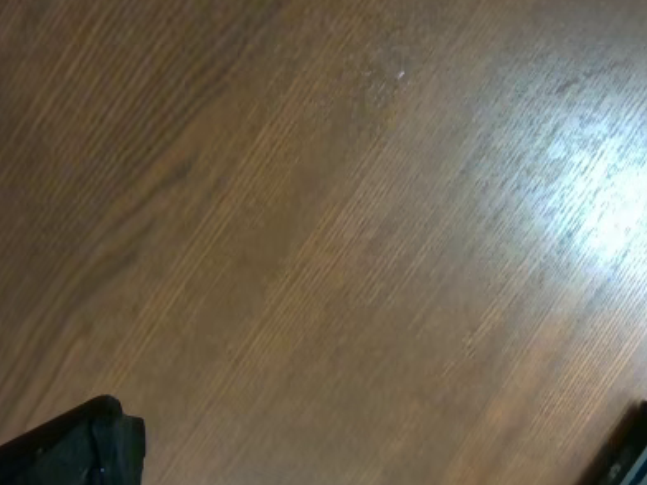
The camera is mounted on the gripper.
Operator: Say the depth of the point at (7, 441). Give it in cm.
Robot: It's 29.8cm away.
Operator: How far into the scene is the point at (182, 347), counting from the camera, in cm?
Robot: Depth: 29.6cm.
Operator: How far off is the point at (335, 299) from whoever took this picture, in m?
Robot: Its depth is about 0.299m.
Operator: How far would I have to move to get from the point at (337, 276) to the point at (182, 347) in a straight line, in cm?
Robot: Best guess: 9.0cm.
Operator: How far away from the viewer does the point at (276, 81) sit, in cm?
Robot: The point at (276, 81) sits about 27.2cm away.
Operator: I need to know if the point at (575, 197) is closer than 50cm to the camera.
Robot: Yep.
